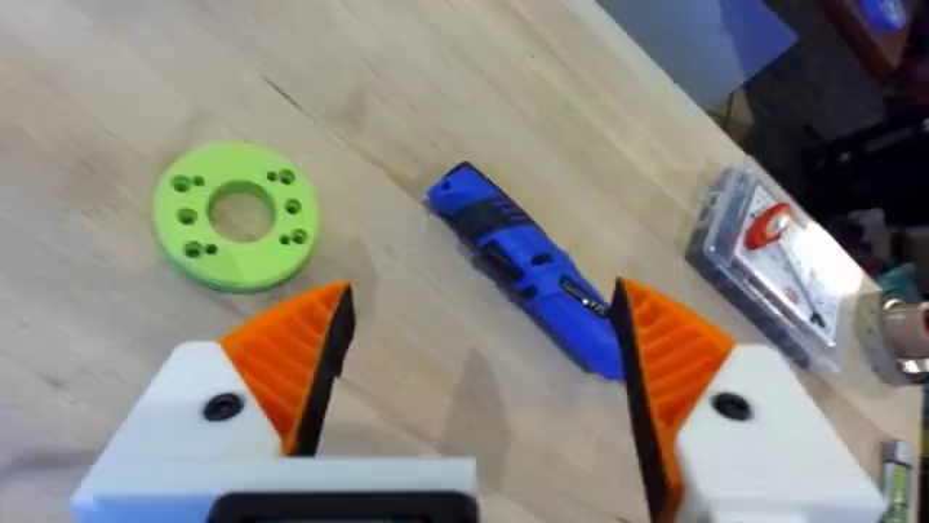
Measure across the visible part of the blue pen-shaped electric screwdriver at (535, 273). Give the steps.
Physical size ~ 4.7 cm
Edges: (514, 295), (560, 250)
Apparent size = sqrt((560 - 514)**2 + (295 - 250)**2) = 64 px
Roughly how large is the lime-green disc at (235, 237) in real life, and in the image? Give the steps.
Physical size ~ 8.8 cm
Edges: (235, 144), (235, 291)
Apparent size = 291 - 144 = 147 px
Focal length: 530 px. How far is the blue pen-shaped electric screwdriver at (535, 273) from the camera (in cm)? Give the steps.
Distance from the camera = focal length * physical size / apparent size = 530 * 4.7 / 64 = 38.9 cm
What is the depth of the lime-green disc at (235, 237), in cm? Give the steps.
Distance from the camera = focal length * physical size / apparent size = 530 * 8.8 / 147 = 31.7 cm
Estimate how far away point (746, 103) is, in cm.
215.6
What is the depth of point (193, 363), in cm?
17.6
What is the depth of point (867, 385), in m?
0.586
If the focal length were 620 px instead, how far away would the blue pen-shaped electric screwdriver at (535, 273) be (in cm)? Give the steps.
Distance from the camera = focal length * physical size / apparent size = 620 * 4.7 / 64 = 45.5 cm
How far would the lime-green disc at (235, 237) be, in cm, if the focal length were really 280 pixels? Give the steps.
Distance from the camera = focal length * physical size / apparent size = 280 * 8.8 / 147 = 16.8 cm
